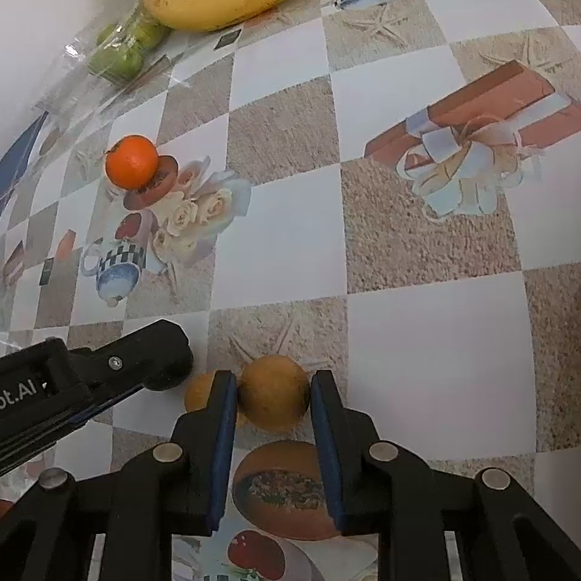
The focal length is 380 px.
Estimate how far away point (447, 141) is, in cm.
13.6
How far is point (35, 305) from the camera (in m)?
0.283
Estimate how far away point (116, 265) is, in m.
0.228
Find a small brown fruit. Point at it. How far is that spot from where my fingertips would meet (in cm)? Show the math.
Where the fingertips would meet: at (272, 388), depth ~ 12.9 cm
Small brown fruit: at (272, 382), depth ~ 12.3 cm
Forward = object depth - fingertip depth = 12.3 - 12.9 = -0.6 cm
Right of the fingertips ~ 0.0 cm
Down from the fingertips ~ -0.4 cm
Total distance = sqrt(forward**2 + right**2 + down**2) = sqrt((-0.6)**2 + 0.0**2 + (-0.4)**2) = 0.7 cm
